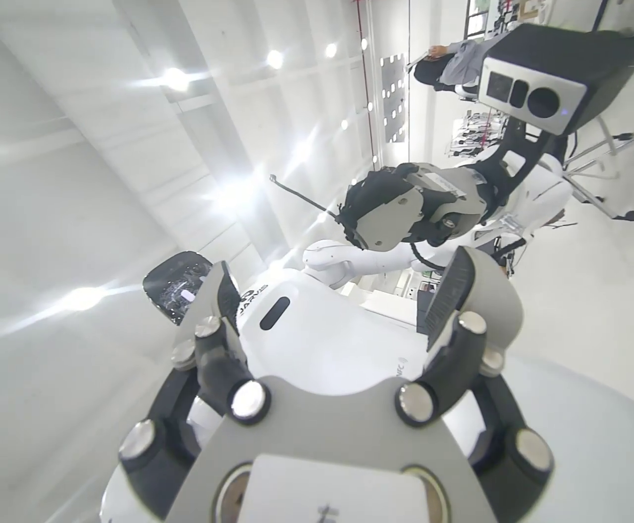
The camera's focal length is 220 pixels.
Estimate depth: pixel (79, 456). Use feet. 6.6
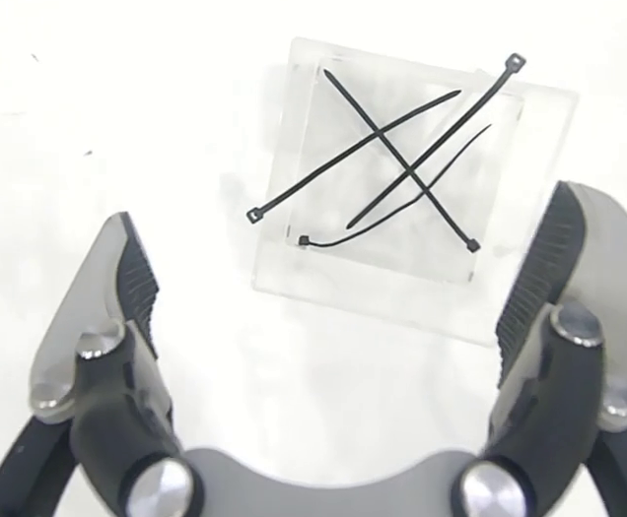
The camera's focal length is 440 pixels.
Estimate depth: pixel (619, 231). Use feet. 0.3
